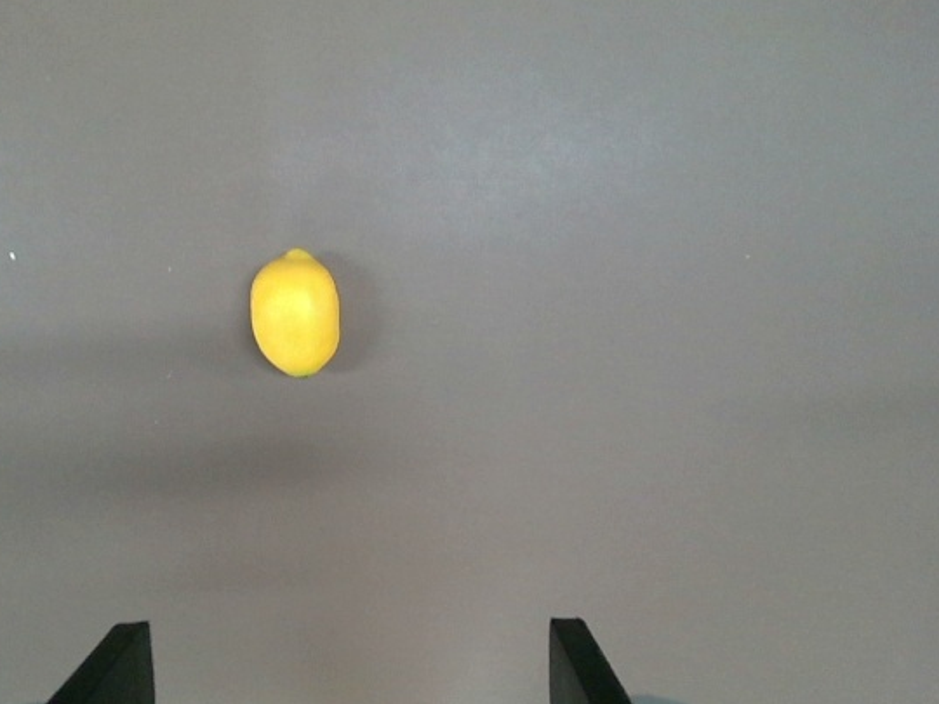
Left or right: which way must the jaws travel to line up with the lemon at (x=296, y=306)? left
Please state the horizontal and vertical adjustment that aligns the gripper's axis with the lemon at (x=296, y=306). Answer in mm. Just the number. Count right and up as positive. -55, 79
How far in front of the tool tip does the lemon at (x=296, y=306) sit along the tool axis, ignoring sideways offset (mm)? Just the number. 313
